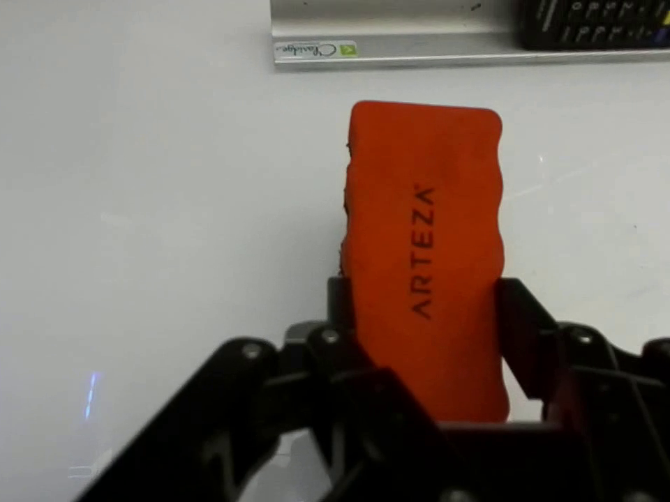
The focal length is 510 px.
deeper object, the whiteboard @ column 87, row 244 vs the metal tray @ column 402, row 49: The metal tray
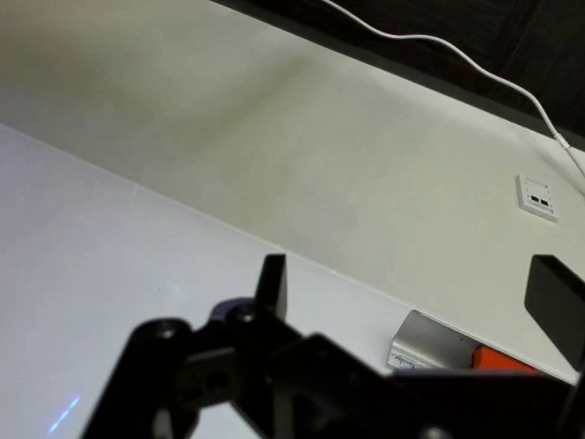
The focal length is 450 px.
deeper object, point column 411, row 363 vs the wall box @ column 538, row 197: The wall box @ column 538, row 197
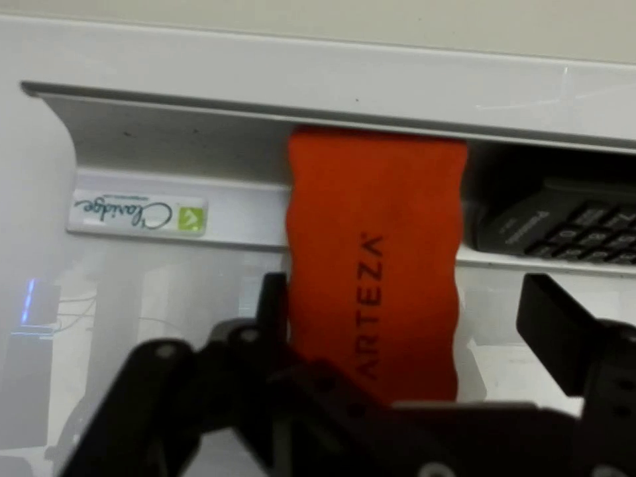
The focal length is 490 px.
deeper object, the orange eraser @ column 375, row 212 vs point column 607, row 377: The orange eraser @ column 375, row 212
